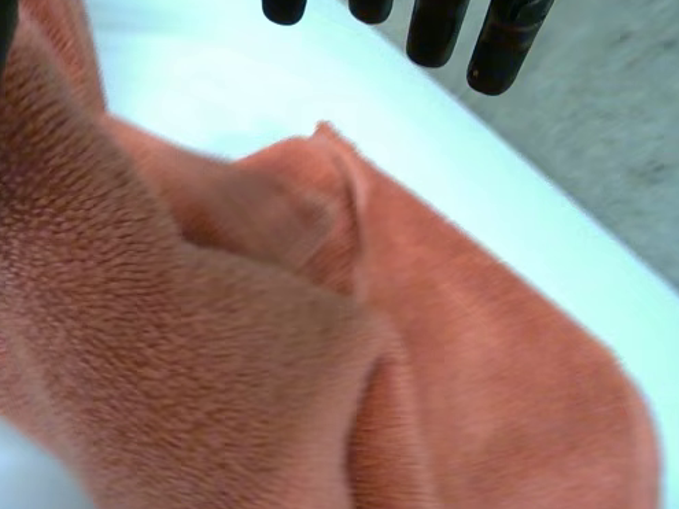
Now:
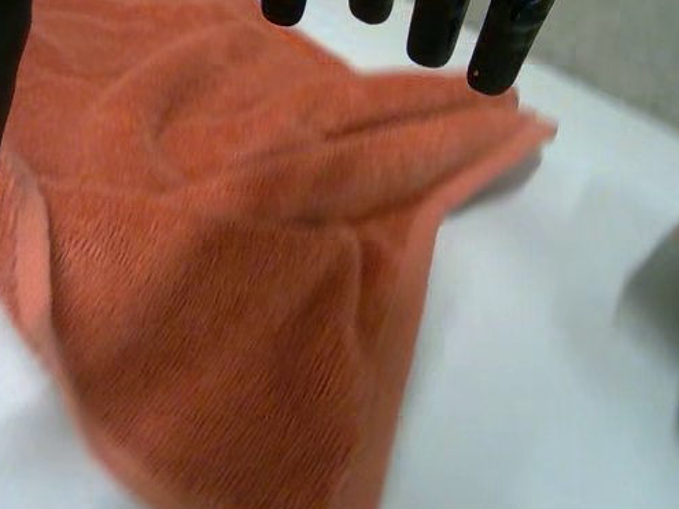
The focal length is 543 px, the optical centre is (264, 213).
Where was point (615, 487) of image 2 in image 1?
out of view
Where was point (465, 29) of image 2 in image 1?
[580, 204]
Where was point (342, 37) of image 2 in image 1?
[465, 193]
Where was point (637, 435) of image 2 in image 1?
out of view
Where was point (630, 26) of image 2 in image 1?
out of view
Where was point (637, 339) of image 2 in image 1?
out of view
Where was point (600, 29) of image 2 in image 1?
out of view
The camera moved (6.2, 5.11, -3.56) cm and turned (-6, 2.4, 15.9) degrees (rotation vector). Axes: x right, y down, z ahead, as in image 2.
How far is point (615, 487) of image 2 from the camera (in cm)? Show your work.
Same point in image 1: out of view, so can't triangulate
Estimated depth: about 20.9 cm
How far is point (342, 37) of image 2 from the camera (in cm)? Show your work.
Same point in image 1: (465, 193)
Lens distortion: small
Corrected for the turn = (465, 193) rotated by (6, -2.4, -15.9) degrees = (422, 86)
Shift in x = 422 - 342 = 80 px
Pixels from centre = 422 - 264 = 158 px
Depth = (focal length * move right - pixels from centre * move ahead) / shift = (543 * 6.2 - 158 * (-3.56)) / 80 = (3366.6 - (-562.48)) / 80 = 3929.08 / 80 = 49.1 cm
